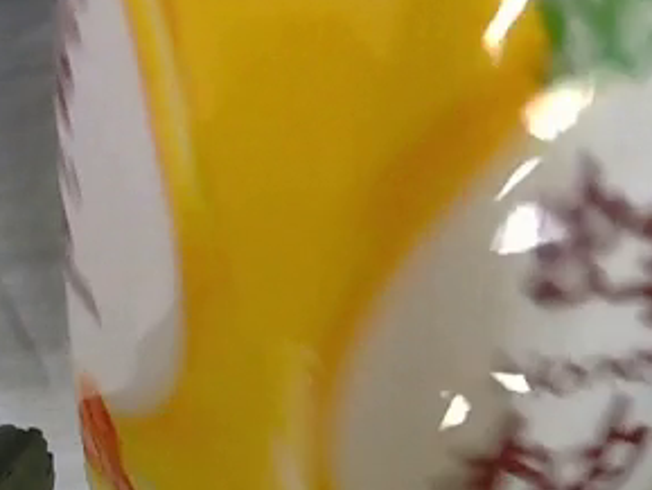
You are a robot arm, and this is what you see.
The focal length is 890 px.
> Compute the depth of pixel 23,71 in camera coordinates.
It's 11.1 centimetres away.
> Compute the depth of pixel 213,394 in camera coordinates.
It's 6.9 centimetres away.
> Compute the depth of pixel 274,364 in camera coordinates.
It's 6.5 centimetres away.
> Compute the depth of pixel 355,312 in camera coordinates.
It's 6.2 centimetres away.
